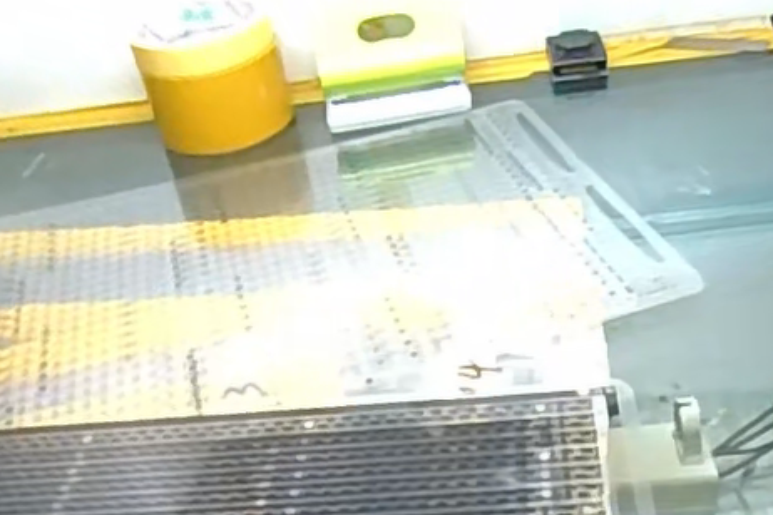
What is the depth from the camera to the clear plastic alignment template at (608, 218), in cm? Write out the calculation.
Edge pixels: (469, 113), (661, 303)
Physical size across the view ≈ 15.6 cm
Apparent size = √((661 - 469)² + (303 - 113)²) = 270 px
Focal length ≈ 960 px
Distance from the camera = focal length · physical size / apparent size = 960 · 15.6 / 270 = 55.5 cm
